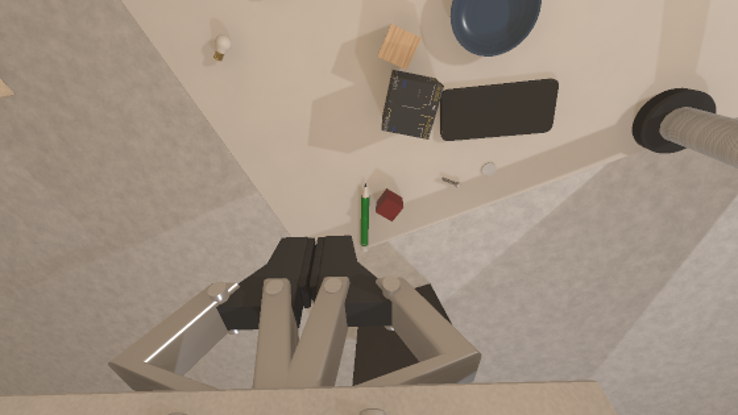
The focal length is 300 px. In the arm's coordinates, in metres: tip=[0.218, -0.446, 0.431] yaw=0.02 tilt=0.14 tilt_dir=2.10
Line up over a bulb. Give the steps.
Bulb: pixel (222, 46)
Where the gripper would land: (370, 81)
Offset right in the picture ≈ -0.199 m
Offset up in the picture ≈ 0.055 m
Picture right, in the arm's axes = (cos(yaw), sin(yaw)) = (cos(0.02), sin(0.02)) = (1.000, 0.020)
Picture up, in the arm's axes = (-sin(yaw), cos(yaw)) = (-0.020, 1.000)
Move = offset right × picture right + offset up × picture up = -0.199 × (1.000, 0.020) + 0.055 × (-0.020, 1.000) = (-0.200, 0.051) m
Target = tip + move = (0.218, -0.446) + (-0.200, 0.051) = (0.018, -0.395) m
Distance to move = √((-0.200)² + 0.051²) = 0.206 m
Already lined up (within 0.02 m)? 0.206 ≥ 0.02, so no
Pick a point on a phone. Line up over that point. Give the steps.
Phone: pixel (498, 110)
Where the gripper would land: (370, 81)
Offset right in the picture ≈ 0.184 m
Offset up in the picture ≈ -0.046 m
Picture right, in the arm's axes = (cos(yaw), sin(yaw)) = (cos(0.02), sin(0.02)) = (1.000, 0.020)
Picture up, in the arm's axes = (-sin(yaw), cos(yaw)) = (-0.020, 1.000)
Move = offset right × picture right + offset up × picture up = 0.184 × (1.000, 0.020) + (-0.046) × (-0.020, 1.000) = (0.185, -0.042) m
Target = tip + move = (0.218, -0.446) + (0.185, -0.042) = (0.403, -0.488) m
Distance to move = √(0.185² + (-0.042)²) = 0.190 m
Already lined up (within 0.02 m)? 0.190 ≥ 0.02, so no
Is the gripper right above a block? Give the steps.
Block: pixel (398, 46)
Where the gripper would land: (370, 81)
Offset right in the picture ≈ 0.039 m
Offset up in the picture ≈ 0.046 m
Picture right, in the arm's axes = (cos(yaw), sin(yaw)) = (cos(0.02), sin(0.02)) = (1.000, 0.020)
Picture up, in the arm's axes = (-sin(yaw), cos(yaw)) = (-0.020, 1.000)
Move = offset right × picture right + offset up × picture up = 0.039 × (1.000, 0.020) + 0.046 × (-0.020, 1.000) = (0.038, 0.047) m
Target = tip + move = (0.218, -0.446) + (0.038, 0.047) = (0.256, -0.399) m
Distance to move = √(0.038² + 0.047²) = 0.060 m
Lined up (within 0.02 m)? 0.060 ≥ 0.02, so no
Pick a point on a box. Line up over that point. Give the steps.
Box: pixel (411, 104)
Where the gripper would land: (370, 81)
Offset right in the picture ≈ 0.055 m
Offset up in the picture ≈ -0.020 m
Picture right, in the arm's axes = (cos(yaw), sin(yaw)) = (cos(0.02), sin(0.02)) = (1.000, 0.020)
Picture up, in the arm's axes = (-sin(yaw), cos(yaw)) = (-0.020, 1.000)
Move = offset right × picture right + offset up × picture up = 0.055 × (1.000, 0.020) + (-0.020) × (-0.020, 1.000) = (0.055, -0.019) m
Target = tip + move = (0.218, -0.446) + (0.055, -0.019) = (0.273, -0.465) m
Distance to move = √(0.055² + (-0.019)²) = 0.058 m
Already lined up (within 0.02 m)? 0.058 ≥ 0.02, so no
